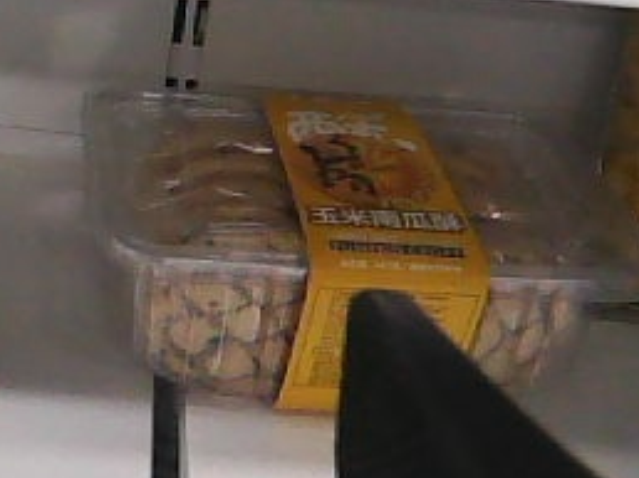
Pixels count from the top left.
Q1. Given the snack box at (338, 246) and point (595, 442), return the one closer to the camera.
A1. snack box at (338, 246)

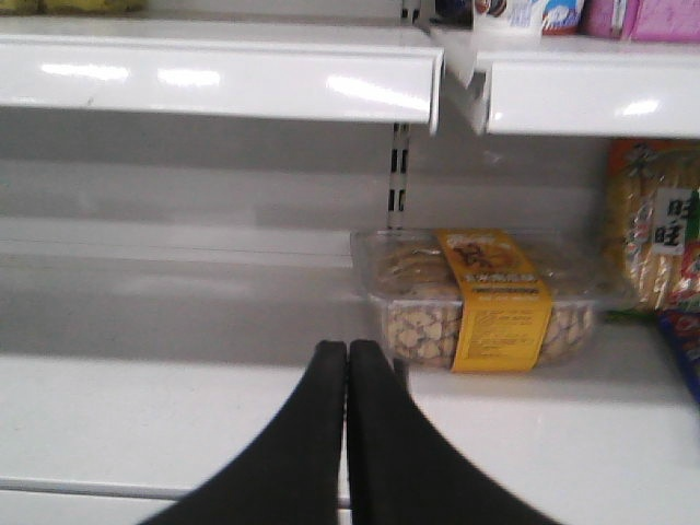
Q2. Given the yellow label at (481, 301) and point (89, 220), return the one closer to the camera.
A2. yellow label at (481, 301)

